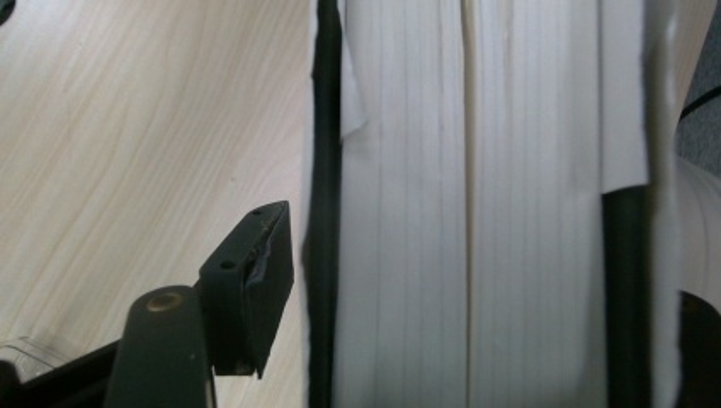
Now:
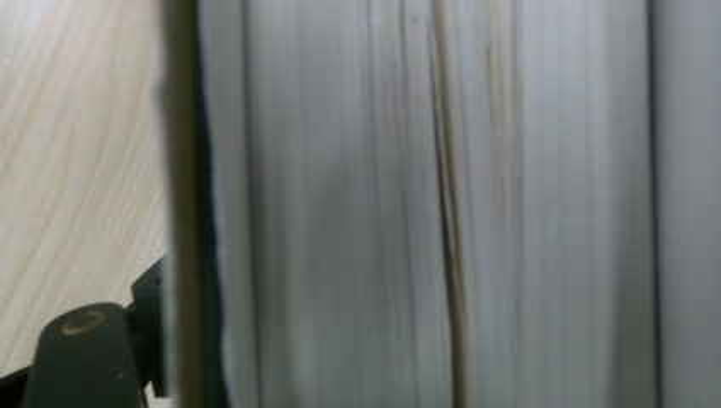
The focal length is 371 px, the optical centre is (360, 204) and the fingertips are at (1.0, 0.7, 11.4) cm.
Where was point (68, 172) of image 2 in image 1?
[119, 143]
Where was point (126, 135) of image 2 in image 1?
[172, 113]
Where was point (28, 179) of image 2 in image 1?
[83, 147]
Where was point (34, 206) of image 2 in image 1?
[86, 171]
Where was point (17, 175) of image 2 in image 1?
[75, 144]
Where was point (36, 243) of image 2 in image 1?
[83, 204]
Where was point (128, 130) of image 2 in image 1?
[174, 109]
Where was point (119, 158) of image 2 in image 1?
[164, 134]
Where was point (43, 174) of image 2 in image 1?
[97, 143]
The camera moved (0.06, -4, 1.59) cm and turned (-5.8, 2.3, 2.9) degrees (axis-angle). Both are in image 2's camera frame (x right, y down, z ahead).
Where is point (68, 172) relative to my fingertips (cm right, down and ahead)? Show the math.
Match in image 1: (119, 143)
Lens distortion: small
Without the rotation = (119, 143) rotated by (5.8, -2.3, -2.9) degrees = (88, 115)
Disparity in y = 115 − 172 = -57 px
Pixels from centre = 115 − 204 = -89 px
Depth = (focal length × move down − pixels from centre × move ahead) ÷ disparity = (371 × (-4) − (-89) × 1.59) ÷ (-57) = (-1484 − (-141.51)) ÷ (-57) = -1342.49 ÷ (-57) = 23.6 cm
Right of the camera ≈ -18.9 cm
Down from the camera ≈ -2.0 cm
Offset = (right, down, depth) − fingertips = (-18.9, -2.0, 23.6) − (1.0, 0.7, 11.4) = (-19.9, -2.7, 12.2) cm
Would the fingertips close on that exact spot? no
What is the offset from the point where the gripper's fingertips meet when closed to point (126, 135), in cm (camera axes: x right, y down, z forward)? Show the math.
Match in image 1: (172, 113)
Lens distortion: small
Without the rotation = (172, 113) rotated by (5.8, -2.3, -2.9) degrees = (141, 80)
Disparity in y = 80 − 135 = -55 px
Pixels from centre = 80 − 204 = -124 px
Depth = (focal length × move down − pixels from centre × move ahead) ÷ disparity = (371 × (-4) − (-124) × 1.59) ÷ (-55) = (-1484 − (-197.16)) ÷ (-55) = -1286.84 ÷ (-55) = 23.4 cm
Right of the camera ≈ -15.0 cm
Down from the camera ≈ -4.4 cm
Offset = (right, down, depth) − fingertips = (-15.0, -4.4, 23.4) − (1.0, 0.7, 11.4) = (-16.0, -5.1, 12.0) cm
Would the fingertips close on that exact spot? no
